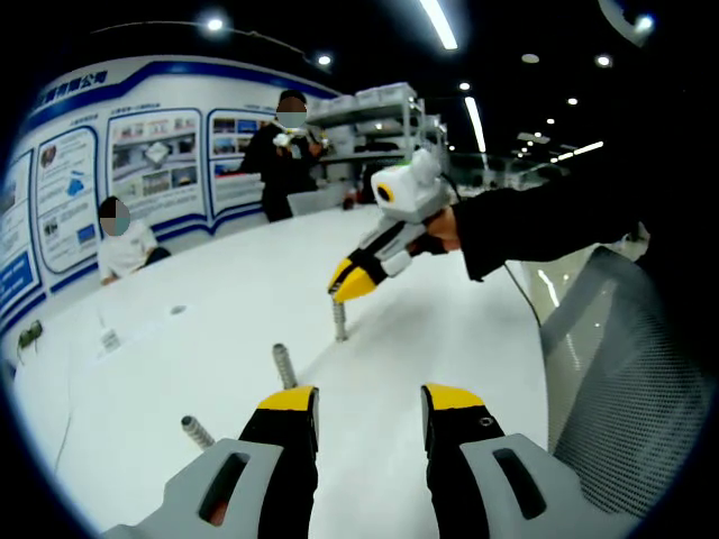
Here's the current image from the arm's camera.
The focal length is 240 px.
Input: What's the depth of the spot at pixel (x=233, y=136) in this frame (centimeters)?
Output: 180.3 centimeters
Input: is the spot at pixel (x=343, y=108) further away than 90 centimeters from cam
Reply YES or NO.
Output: YES
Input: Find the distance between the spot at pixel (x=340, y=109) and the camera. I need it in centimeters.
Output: 227.6 centimeters
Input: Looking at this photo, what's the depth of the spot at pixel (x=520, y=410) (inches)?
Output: 6.7 inches
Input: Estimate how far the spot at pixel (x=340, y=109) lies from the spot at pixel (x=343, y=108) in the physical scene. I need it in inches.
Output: 1.3 inches
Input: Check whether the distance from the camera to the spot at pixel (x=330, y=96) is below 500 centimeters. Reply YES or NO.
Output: YES
